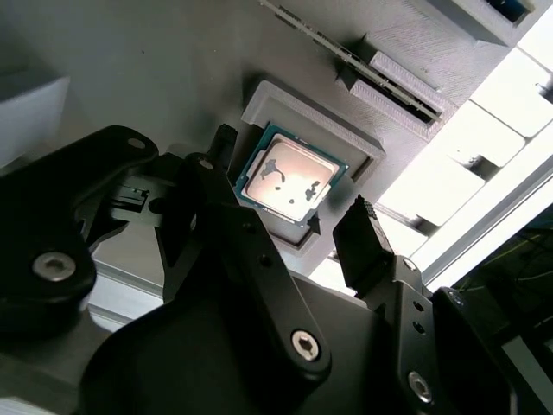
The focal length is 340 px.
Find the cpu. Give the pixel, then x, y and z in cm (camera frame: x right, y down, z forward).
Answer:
(289, 176), at (0.6, -1.2, 14.2)

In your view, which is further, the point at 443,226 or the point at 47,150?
the point at 443,226

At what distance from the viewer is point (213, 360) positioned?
6.2 centimetres

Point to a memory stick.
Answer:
[345,58]

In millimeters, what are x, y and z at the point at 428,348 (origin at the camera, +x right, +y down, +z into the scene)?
(37, 34, 81)

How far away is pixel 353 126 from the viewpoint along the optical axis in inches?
5.61

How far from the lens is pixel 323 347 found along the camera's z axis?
2.61 inches

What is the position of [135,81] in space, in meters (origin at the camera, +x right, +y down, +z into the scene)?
(-0.056, -0.050, 0.136)

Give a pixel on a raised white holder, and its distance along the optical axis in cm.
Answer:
[298, 99], 12.9 cm

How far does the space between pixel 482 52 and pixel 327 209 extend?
0.290ft

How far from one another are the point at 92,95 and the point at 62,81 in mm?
12

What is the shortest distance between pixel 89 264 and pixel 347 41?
0.114 metres

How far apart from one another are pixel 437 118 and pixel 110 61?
124 mm

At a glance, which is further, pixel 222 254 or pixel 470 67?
pixel 470 67

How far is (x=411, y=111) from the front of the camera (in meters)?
0.117

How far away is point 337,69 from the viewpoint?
0.132m

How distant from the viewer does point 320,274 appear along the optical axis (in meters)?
0.200

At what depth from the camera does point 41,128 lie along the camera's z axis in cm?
14.0

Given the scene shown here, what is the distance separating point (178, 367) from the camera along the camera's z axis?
0.190 feet

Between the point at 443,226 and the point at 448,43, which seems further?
the point at 443,226
